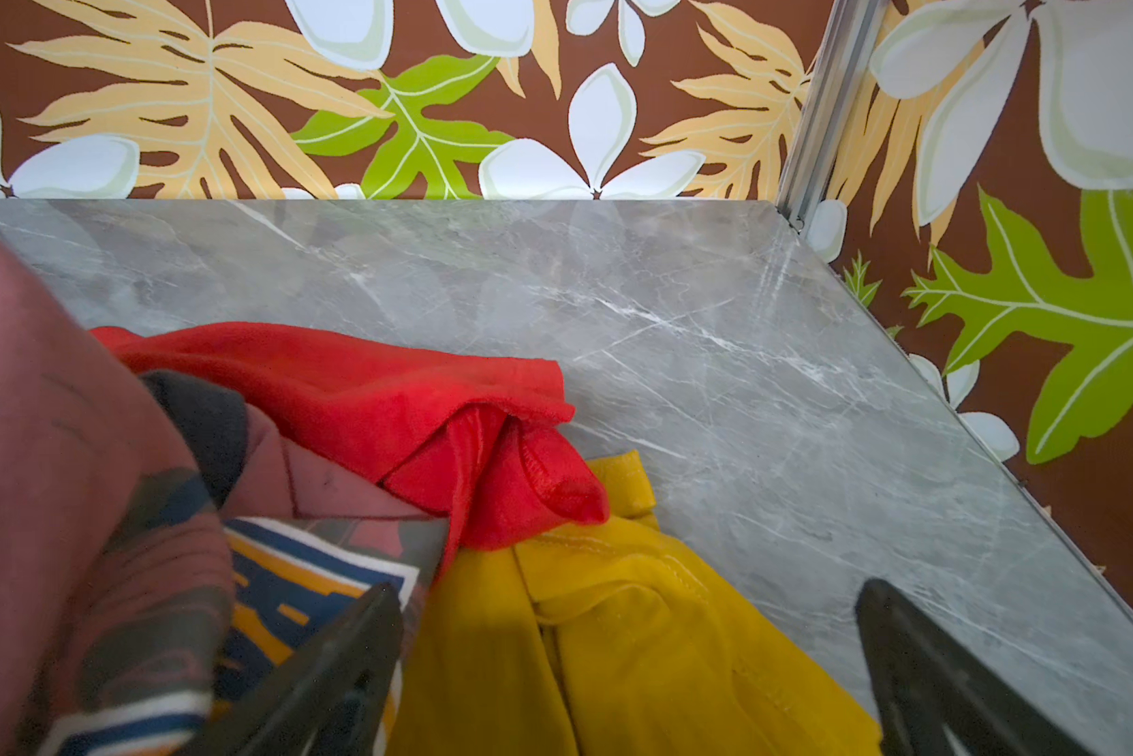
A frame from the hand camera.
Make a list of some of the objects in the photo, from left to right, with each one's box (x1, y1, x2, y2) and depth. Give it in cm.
- red cloth: [92, 322, 609, 570]; 14.0 cm
- yellow cloth: [387, 452, 880, 756]; 14.6 cm

